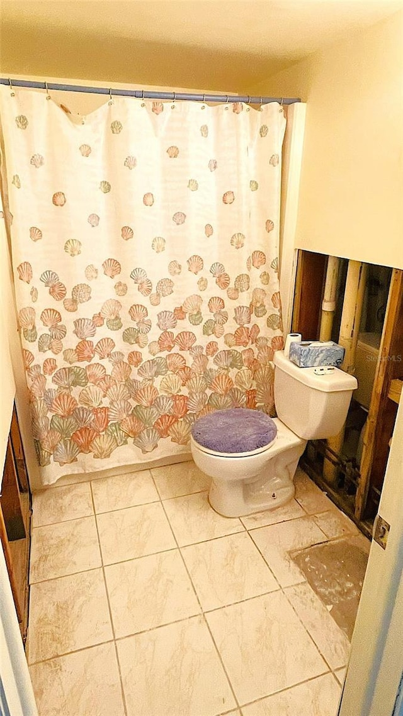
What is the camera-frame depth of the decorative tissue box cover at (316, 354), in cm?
208.4
